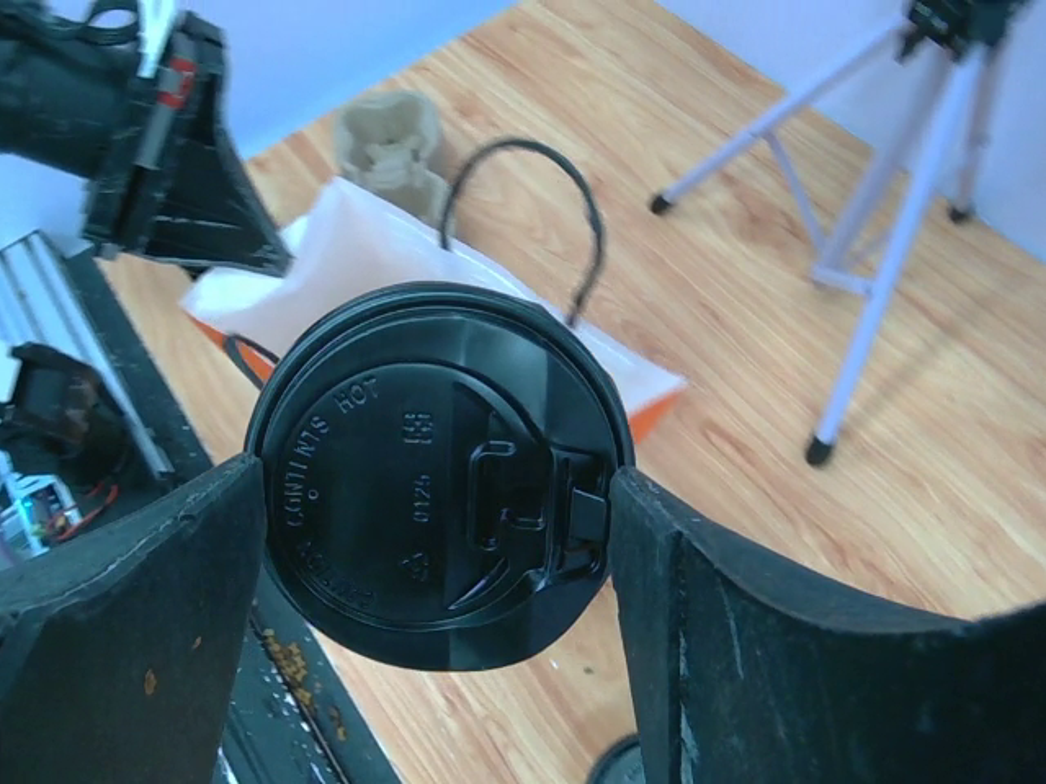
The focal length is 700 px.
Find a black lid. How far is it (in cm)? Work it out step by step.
Pixel: (438, 425)
Edge pixels: (388, 662), (479, 289)
Apparent size = sqrt((479 - 388)**2 + (662 - 289)**2) = 384 px
Actual size ~ 8.3 cm
Depth = focal length * actual size / apparent size = 700 * 8.3 / 384 = 15.1 cm
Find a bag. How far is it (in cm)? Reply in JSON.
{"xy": [362, 245], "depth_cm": 44.1}
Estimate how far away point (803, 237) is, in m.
0.67
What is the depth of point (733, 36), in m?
0.77
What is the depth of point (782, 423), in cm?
58.7
